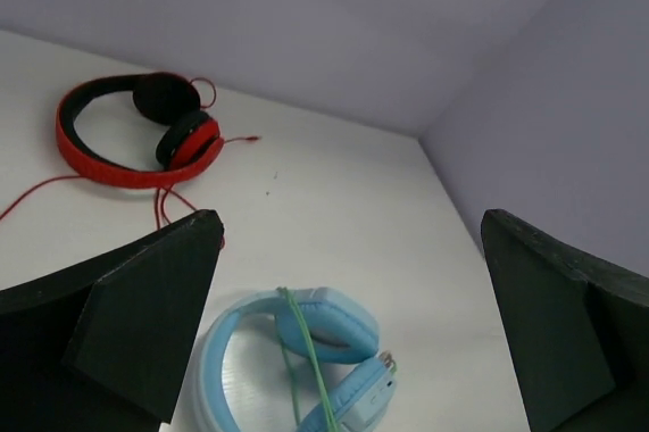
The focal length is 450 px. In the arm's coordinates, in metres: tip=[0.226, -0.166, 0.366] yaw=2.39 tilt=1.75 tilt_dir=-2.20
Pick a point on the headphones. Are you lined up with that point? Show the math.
Headphones: pixel (341, 327)
Going straight down, the gripper lands: below the image
Offset right in the image ≈ 0.162 m
Offset up in the image ≈ 0.159 m
Image right, in the arm's axes = (cos(yaw), sin(yaw)) = (cos(2.39), sin(2.39)) = (-0.731, 0.683)
Image up, in the arm's axes = (-sin(yaw), cos(yaw)) = (-0.683, -0.731)
Move = offset right × image right + offset up × image up = 0.162 × (-0.731, 0.683) + 0.159 × (-0.683, -0.731) = (-0.227, -0.006) m
New position = tip + move = (0.226, -0.166) + (-0.227, -0.006) = (-0.001, -0.172) m
Distance to move = √((-0.227)² + (-0.006)²) = 0.227 m
Lined up (within 0.02 m)? 0.227 ≥ 0.02, so no
